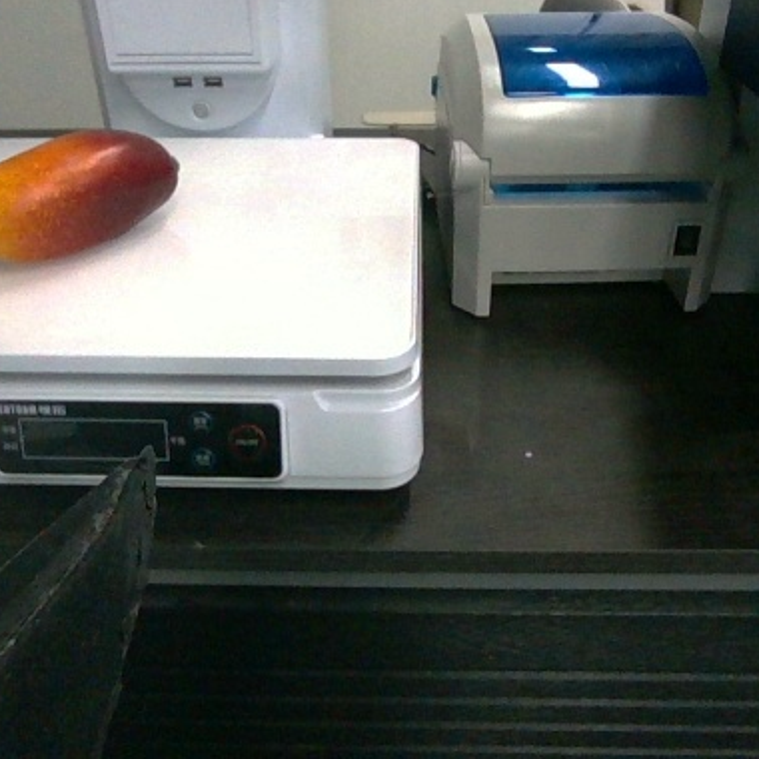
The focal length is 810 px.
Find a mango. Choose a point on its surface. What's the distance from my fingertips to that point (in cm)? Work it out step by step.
Where the fingertips would meet: pixel (470, 482), depth ≈ 10.1 cm
Mango: pixel (80, 188), depth ≈ 40.4 cm
Ahead = object depth - fingertip depth = 40.4 - 10.1 = 30.3 cm
Right of the fingertips ≈ -16.8 cm
Down from the fingertips ≈ -7.8 cm
Straight-line distance = √(ahead² + right² + down²) = √(30.3² + (-16.8)² + (-7.8)²) = 35.5 cm
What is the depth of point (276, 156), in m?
0.56
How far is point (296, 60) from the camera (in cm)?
63.5
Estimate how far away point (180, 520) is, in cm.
38.1
